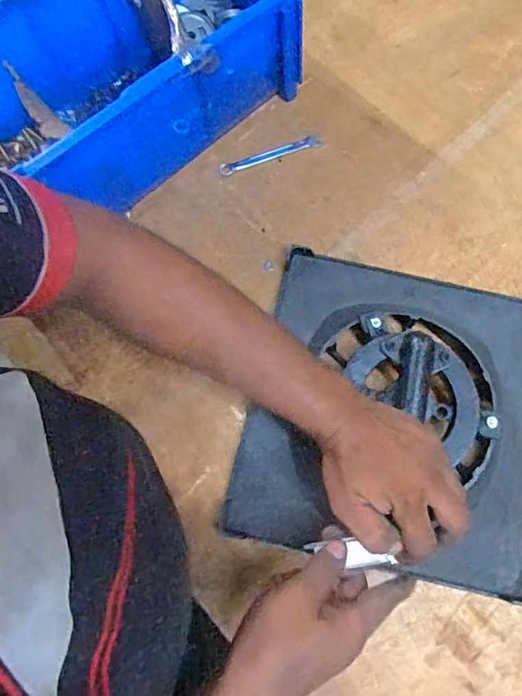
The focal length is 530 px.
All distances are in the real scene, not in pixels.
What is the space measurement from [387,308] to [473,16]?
0.463 m

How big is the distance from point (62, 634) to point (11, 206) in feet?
0.738

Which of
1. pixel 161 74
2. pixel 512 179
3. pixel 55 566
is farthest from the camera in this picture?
pixel 512 179

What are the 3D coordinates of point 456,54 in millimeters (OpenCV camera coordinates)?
(269, -404, 644)

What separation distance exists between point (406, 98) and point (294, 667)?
0.623 m

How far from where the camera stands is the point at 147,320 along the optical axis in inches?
15.27

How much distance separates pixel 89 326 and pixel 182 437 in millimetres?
158

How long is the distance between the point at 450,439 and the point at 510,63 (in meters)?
0.510

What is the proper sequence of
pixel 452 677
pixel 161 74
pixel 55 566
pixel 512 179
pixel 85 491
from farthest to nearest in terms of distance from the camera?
pixel 512 179
pixel 452 677
pixel 161 74
pixel 85 491
pixel 55 566

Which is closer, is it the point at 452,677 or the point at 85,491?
the point at 85,491

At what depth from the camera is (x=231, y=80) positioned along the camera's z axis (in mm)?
547

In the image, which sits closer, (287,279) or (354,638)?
(354,638)

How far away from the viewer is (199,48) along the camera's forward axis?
1.539ft

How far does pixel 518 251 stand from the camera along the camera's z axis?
1.911 feet

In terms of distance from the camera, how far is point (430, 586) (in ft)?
1.762

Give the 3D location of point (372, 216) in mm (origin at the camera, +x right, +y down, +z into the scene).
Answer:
(135, -160, 609)

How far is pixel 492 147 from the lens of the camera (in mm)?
603

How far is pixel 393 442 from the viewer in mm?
419

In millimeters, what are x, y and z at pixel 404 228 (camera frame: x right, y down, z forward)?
(172, -143, 598)

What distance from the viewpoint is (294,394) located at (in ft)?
1.388

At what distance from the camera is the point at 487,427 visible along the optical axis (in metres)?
0.505

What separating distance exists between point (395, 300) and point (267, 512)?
9.75 inches

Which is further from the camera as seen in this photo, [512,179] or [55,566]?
[512,179]
